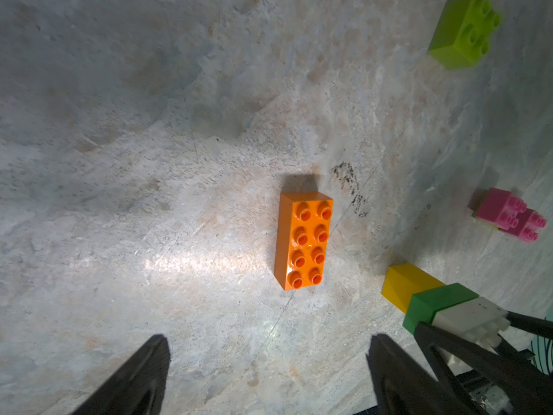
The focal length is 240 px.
<question>I'd like to know the width of the orange oblong brick seen at 306,209.
a) 6.3 centimetres b) 3.5 centimetres c) 1.9 centimetres d) 1.0 centimetres</question>
<answer>b</answer>
<question>What's the span of the orange oblong brick seen at 306,209 along its longest direction?
a) 45.9 centimetres b) 23.8 centimetres c) 6.4 centimetres d) 12.4 centimetres</question>
<answer>c</answer>
